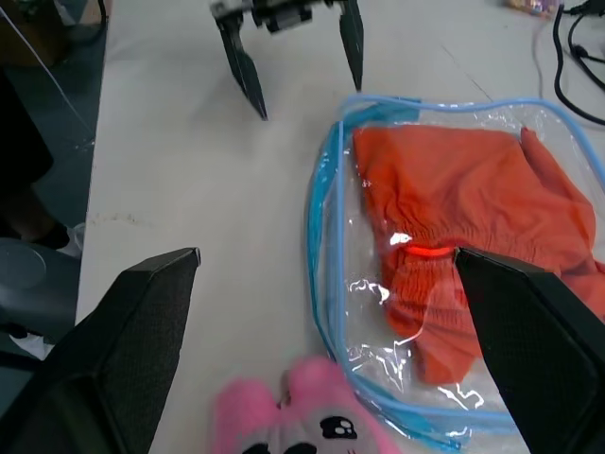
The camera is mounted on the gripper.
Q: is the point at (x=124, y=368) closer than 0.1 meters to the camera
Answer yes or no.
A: Yes.
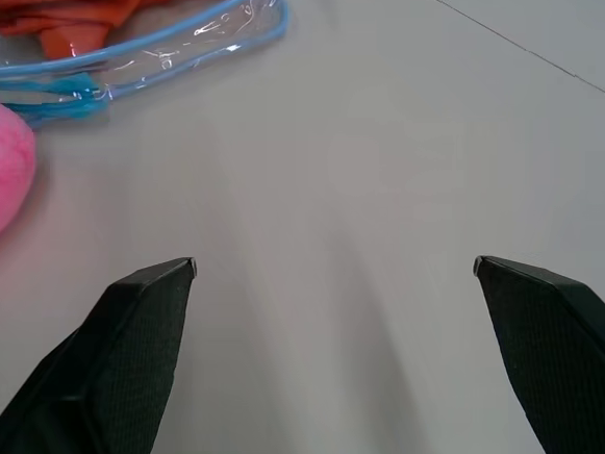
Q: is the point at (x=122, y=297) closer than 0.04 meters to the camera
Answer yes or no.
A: No.
